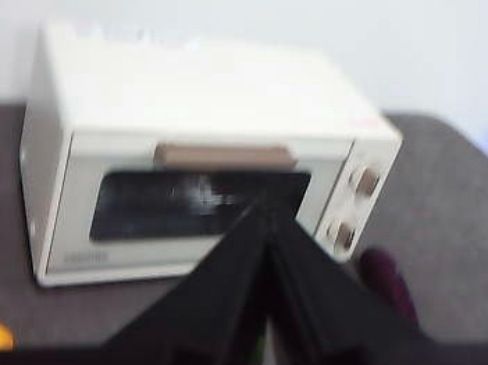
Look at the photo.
Q: Looking at the image, is the beige handle situated on the gripper's left or right?
A: It's left for the beige handle.
Q: Would moving the gripper 0.9 m in its pointing direction leave it still before the beige handle?
A: No
